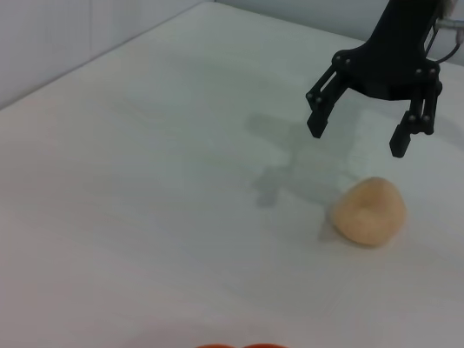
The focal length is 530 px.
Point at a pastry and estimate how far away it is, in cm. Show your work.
Location: (369, 210)
Opposite edges: (343, 237), (398, 191)
Size in the image = √((398 − 343)² + (237 − 191)²) = 72 px
Real size ≈ 6.5 cm
Depth = focal length × real size ÷ size in the image = 530 × 6.5 ÷ 72 = 47.8 cm
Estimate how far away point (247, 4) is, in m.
0.98
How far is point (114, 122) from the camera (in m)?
0.57
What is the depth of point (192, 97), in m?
0.65
